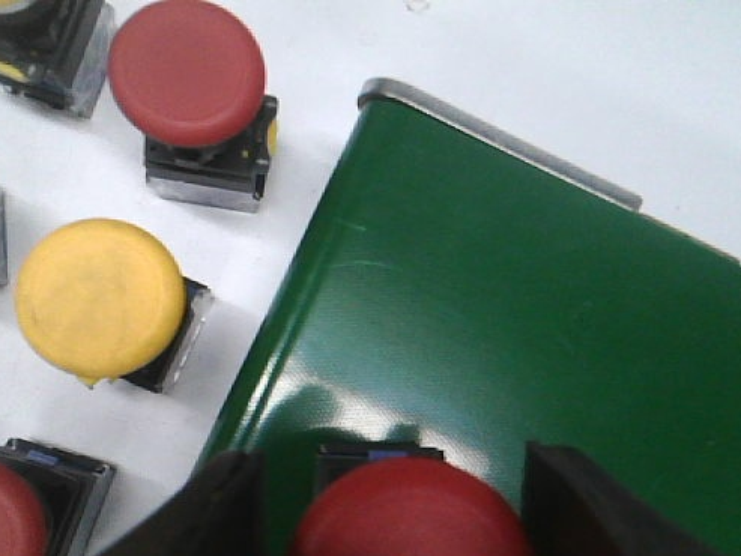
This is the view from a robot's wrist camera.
**width of the round yellow button at (x=101, y=299)? I need it in metres. Tell me briefly.**
Maybe 0.038 m.

**I want to know how far the round yellow button at (x=101, y=299) is from the red button at (x=185, y=66). I need it in metres. Tell me briefly.**
Approximately 0.061 m.

